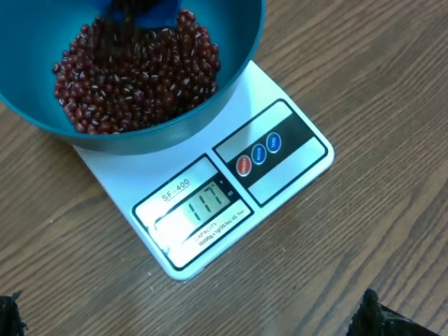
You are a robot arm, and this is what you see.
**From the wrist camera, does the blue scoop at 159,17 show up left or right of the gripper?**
Looks like left.

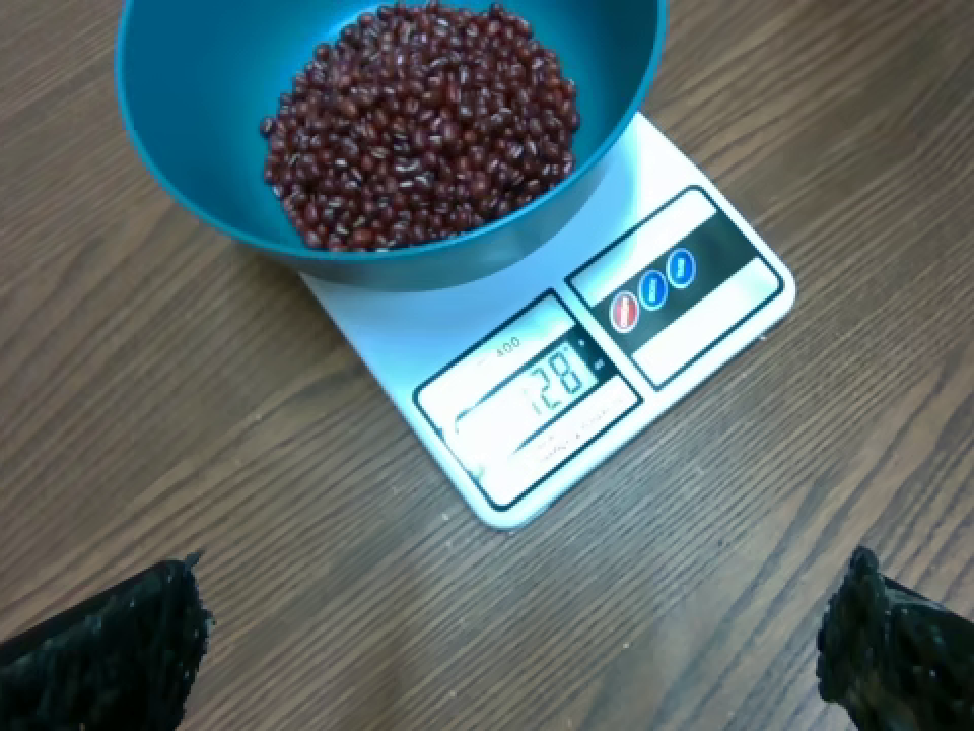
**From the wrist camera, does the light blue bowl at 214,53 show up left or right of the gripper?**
Looks like left.

